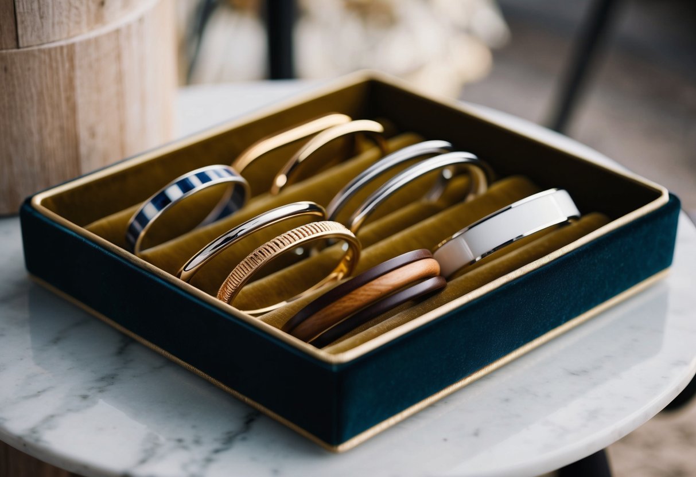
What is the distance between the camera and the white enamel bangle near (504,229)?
58.8 centimeters

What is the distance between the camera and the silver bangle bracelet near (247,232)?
57.7 centimeters

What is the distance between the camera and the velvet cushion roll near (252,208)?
66.7 centimeters

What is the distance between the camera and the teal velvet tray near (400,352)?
52.5 centimeters

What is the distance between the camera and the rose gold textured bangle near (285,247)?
56.9 centimeters

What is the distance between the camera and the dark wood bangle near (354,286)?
54.4 centimeters

